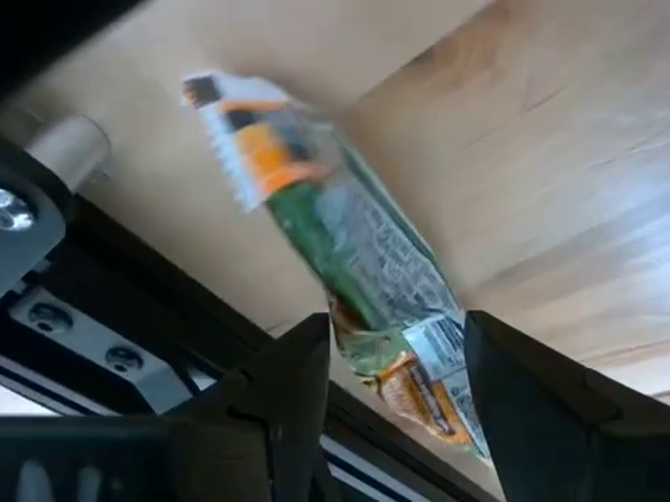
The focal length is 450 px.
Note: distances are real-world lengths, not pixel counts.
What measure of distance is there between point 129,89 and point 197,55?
0.018m

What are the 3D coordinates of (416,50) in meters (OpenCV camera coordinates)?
(0.015, -0.037, 0.082)

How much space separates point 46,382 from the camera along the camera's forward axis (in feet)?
0.452

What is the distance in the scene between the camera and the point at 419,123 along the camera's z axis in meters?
0.092

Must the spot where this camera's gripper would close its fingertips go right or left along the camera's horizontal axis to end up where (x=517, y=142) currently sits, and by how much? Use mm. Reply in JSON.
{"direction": "right", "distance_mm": 22}

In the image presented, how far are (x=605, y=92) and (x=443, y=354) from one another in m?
0.070

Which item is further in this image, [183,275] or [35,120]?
[183,275]

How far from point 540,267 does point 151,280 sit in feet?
0.346

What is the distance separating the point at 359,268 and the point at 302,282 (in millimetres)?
31

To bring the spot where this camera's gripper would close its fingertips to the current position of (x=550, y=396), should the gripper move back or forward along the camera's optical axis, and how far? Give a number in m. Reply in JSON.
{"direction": "back", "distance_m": 0.044}

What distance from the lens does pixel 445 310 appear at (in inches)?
4.46

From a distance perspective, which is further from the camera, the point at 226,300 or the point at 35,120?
the point at 226,300

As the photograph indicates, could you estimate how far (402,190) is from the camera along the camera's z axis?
103 mm

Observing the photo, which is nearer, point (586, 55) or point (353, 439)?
point (586, 55)

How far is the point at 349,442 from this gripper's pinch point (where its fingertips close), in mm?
82

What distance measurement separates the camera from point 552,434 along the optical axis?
0.065 meters

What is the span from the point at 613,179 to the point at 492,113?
3.2 cm

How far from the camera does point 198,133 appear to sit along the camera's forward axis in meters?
0.100

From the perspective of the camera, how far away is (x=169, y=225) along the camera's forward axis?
0.121 meters

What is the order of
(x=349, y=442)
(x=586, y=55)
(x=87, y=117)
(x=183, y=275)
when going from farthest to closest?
(x=349, y=442)
(x=183, y=275)
(x=87, y=117)
(x=586, y=55)

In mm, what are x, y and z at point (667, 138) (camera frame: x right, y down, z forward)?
(66, -22, 86)

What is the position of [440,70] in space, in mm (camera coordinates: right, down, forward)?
(20, -34, 84)

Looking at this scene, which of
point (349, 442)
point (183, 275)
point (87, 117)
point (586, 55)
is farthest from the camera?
point (349, 442)

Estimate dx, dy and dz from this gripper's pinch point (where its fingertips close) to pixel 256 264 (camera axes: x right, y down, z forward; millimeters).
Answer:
(-38, -17, 19)

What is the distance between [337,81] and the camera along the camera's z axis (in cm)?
8.8

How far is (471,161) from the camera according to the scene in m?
0.096

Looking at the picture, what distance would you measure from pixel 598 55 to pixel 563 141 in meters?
0.018
